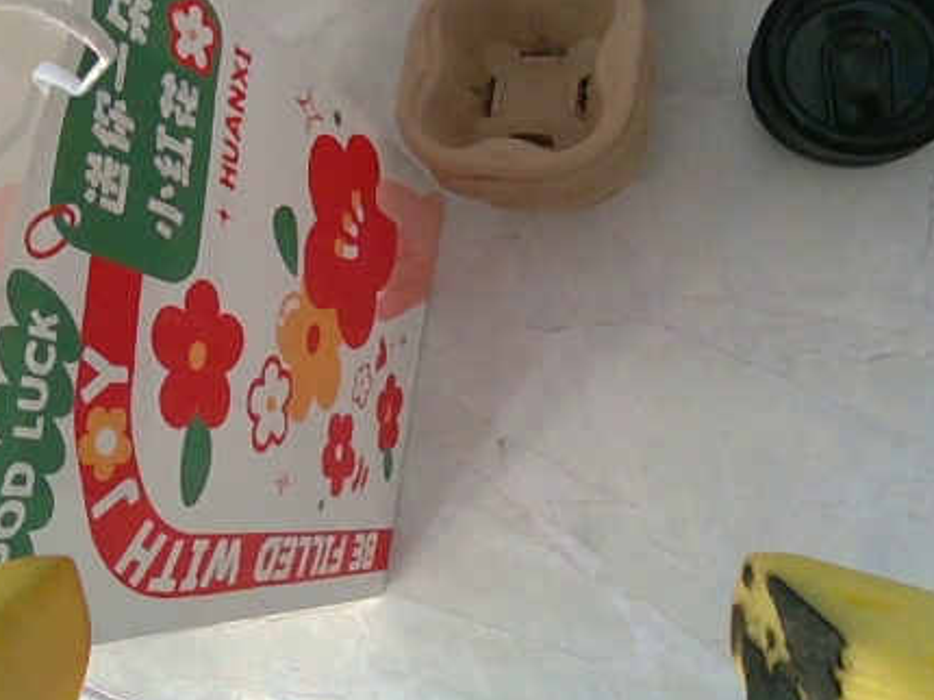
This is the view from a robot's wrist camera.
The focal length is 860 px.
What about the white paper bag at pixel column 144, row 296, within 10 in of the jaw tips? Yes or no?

yes

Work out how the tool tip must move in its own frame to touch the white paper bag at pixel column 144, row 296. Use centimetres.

7.3 cm left / 4.0 cm down / 14.7 cm forward

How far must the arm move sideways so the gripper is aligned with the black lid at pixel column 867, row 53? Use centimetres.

20.6 cm right

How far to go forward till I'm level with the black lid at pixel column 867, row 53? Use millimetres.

312 mm

